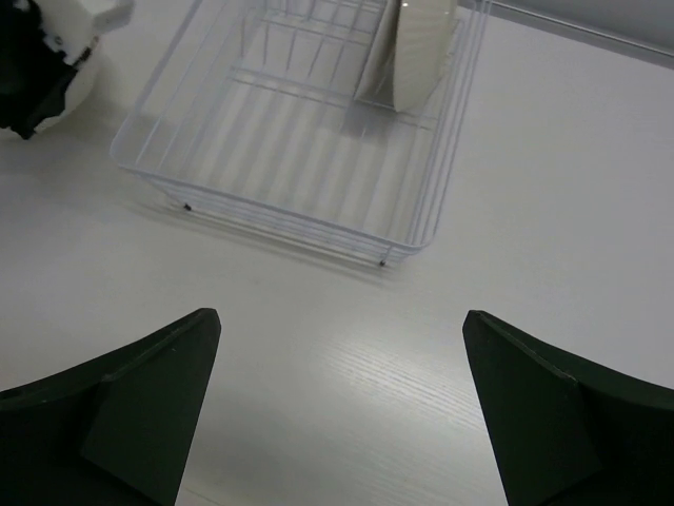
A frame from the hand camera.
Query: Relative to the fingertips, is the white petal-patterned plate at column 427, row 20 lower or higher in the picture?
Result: Higher
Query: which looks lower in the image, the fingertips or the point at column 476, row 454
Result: The point at column 476, row 454
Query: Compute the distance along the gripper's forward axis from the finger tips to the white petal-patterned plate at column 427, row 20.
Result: 32.3 cm
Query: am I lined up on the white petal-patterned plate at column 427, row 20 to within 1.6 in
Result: No
